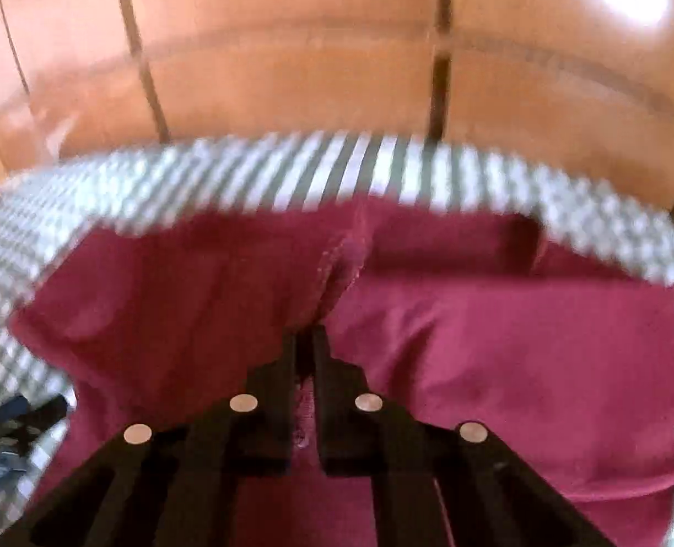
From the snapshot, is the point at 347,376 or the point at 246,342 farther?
the point at 246,342

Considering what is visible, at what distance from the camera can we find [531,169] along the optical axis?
0.323m

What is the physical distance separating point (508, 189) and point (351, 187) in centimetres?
15.6

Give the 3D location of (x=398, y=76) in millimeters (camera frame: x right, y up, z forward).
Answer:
(69, 205, 312)

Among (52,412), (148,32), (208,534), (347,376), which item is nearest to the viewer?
(208,534)

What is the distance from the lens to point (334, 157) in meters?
0.343

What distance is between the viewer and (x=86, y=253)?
230 mm

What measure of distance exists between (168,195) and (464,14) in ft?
1.172

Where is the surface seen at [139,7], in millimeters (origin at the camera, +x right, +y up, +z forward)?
(-241, 343, 282)

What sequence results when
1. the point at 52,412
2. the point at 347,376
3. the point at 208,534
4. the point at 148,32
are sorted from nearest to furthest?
1. the point at 208,534
2. the point at 347,376
3. the point at 52,412
4. the point at 148,32

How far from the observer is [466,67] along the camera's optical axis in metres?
0.283

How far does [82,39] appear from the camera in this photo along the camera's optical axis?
312 mm

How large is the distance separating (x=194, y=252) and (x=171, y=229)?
0.145ft

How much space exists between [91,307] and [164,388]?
0.310 feet

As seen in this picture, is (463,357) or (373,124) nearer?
(463,357)

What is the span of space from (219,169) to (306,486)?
323mm

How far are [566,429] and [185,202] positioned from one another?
13.96 inches

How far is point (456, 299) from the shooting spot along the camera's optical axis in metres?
0.178

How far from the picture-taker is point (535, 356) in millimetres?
160

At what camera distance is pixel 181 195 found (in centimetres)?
31.9

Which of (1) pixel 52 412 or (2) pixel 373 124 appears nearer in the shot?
(1) pixel 52 412

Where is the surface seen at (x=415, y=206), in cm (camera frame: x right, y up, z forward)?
(6.5, 5.4, 27.0)

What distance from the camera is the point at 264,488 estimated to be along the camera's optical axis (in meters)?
0.126
